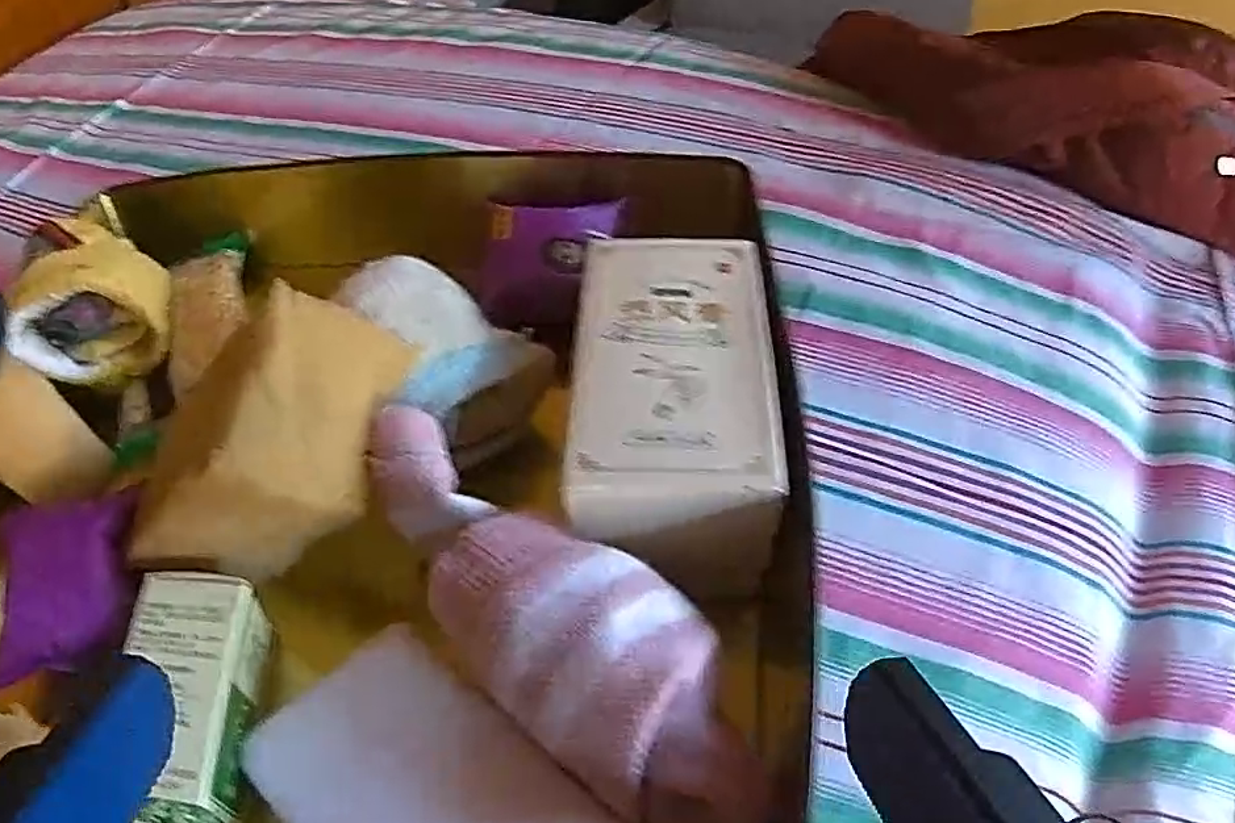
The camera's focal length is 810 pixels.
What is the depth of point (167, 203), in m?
0.322
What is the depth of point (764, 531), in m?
0.187
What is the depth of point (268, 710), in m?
0.205
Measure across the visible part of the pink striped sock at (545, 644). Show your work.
Real span ≈ 4.3 cm
Endpoints: (494, 702), (626, 555)
Apparent span = √((626 − 494)² + (702 − 555)²) = 198 px
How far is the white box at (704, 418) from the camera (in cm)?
20.2
